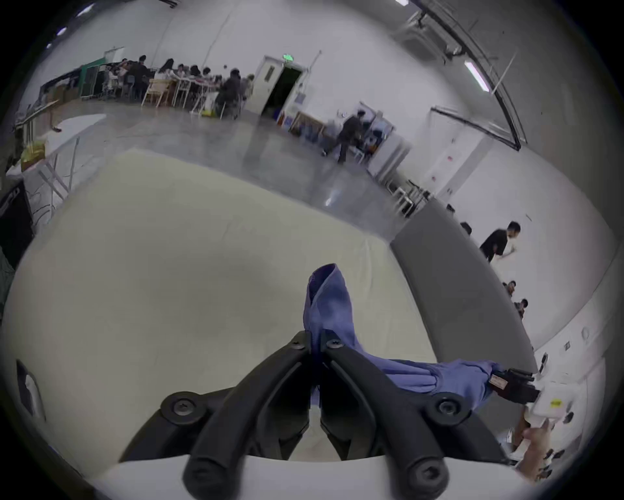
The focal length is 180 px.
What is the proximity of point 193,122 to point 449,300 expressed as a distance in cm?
444.4

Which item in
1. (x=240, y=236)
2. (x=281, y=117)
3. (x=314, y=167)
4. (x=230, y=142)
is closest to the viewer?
(x=240, y=236)

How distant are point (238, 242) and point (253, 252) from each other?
0.071 m

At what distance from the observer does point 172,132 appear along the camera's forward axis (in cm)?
192.2

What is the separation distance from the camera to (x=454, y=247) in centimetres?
86.6

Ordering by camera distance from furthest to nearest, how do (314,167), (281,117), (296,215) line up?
(281,117), (314,167), (296,215)

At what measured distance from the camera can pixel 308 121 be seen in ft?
16.121

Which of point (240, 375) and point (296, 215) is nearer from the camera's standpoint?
point (240, 375)

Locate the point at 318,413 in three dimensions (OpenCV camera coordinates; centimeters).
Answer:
(1.6, 46.4, 39.3)

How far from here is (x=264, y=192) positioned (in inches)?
39.45

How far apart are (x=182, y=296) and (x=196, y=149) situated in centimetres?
240.1

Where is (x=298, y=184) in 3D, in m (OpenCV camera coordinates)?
(-0.204, -0.973, 2.624)

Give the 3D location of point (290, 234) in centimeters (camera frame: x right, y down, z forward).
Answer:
(-10.2, -7.4, 86.5)

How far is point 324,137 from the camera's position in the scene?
5.163m

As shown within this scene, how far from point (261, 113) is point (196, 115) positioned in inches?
111.16

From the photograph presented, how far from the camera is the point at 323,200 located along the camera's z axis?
8.791 feet

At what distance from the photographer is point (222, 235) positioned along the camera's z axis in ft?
2.152

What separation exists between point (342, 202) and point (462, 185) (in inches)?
250.48

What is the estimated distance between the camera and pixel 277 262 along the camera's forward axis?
712 millimetres

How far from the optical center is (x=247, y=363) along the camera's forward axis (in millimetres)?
417

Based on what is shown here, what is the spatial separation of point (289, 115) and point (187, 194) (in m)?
5.934

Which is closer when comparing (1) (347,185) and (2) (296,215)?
(2) (296,215)
